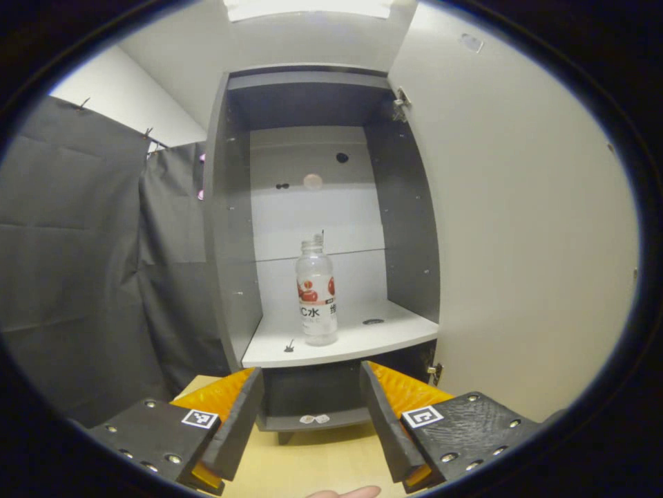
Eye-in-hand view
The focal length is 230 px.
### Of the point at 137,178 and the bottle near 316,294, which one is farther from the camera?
The point at 137,178 lies farther out.

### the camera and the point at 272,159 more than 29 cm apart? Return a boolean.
True

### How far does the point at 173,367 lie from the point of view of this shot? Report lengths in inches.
Somewhere near 29.3 in.

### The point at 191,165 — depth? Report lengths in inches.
39.9 in, roughly.

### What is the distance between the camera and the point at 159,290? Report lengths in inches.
Roughly 30.1 in.

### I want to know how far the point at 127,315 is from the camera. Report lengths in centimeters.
About 61.6 cm from the camera.

